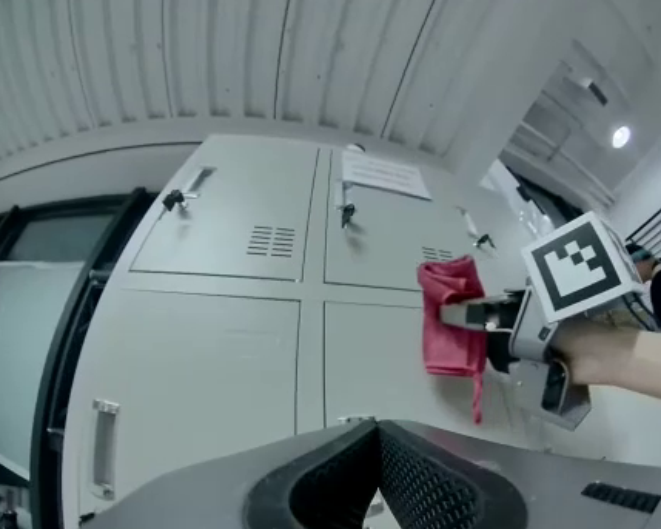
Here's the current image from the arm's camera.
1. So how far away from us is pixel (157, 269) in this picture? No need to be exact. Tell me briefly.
That's 310 millimeters.
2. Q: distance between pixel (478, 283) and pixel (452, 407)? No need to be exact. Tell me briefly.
They're about 162 millimeters apart.
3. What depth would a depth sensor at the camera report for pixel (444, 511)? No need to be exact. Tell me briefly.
It's about 43 millimeters away.
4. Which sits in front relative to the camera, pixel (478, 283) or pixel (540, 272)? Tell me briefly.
Pixel (540, 272) sits closer.
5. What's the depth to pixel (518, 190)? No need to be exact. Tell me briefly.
About 1933 millimeters from the camera.
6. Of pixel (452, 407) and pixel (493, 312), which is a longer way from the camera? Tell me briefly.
The farther one is pixel (452, 407).
